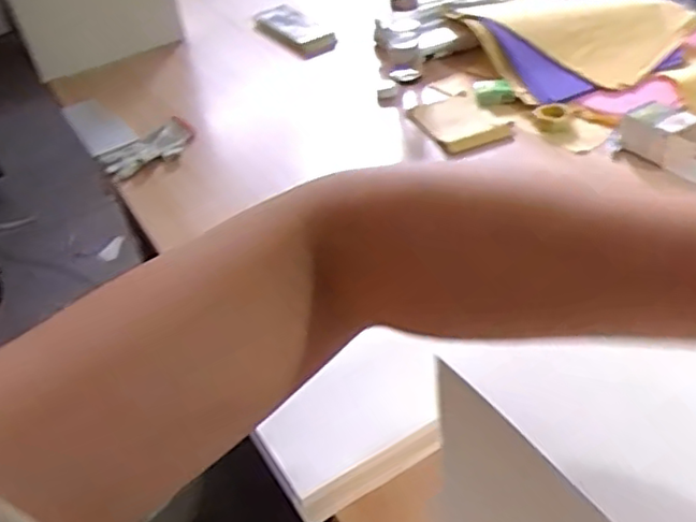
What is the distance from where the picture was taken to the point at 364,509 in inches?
28.26

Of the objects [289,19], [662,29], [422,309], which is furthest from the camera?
[289,19]

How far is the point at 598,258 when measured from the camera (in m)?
0.226

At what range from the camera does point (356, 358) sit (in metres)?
0.759

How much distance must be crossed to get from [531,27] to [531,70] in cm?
9.9

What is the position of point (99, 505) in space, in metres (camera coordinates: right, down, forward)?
(-0.088, 0.086, 0.243)

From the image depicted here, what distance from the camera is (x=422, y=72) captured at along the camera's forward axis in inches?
58.73

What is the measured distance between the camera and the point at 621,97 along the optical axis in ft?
4.319

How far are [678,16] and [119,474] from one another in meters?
1.522

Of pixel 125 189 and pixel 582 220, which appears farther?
pixel 125 189

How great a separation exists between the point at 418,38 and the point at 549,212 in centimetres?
132.4

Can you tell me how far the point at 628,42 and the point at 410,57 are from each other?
44.5cm

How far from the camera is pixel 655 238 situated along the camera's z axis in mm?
210

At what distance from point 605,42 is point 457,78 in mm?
306

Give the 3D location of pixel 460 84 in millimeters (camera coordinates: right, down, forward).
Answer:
(229, -361, 1405)

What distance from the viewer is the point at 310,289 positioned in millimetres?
270

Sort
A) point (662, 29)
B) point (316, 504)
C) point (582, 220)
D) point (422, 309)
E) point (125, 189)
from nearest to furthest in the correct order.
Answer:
point (582, 220) → point (422, 309) → point (316, 504) → point (125, 189) → point (662, 29)

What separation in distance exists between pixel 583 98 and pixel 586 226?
117.8 centimetres

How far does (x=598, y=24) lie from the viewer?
4.682ft

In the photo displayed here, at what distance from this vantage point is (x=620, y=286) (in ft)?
0.736

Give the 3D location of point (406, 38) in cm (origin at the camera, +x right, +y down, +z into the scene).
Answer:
(12.5, -47.6, 146.8)

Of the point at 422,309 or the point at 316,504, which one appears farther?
the point at 316,504

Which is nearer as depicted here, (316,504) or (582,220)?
(582,220)
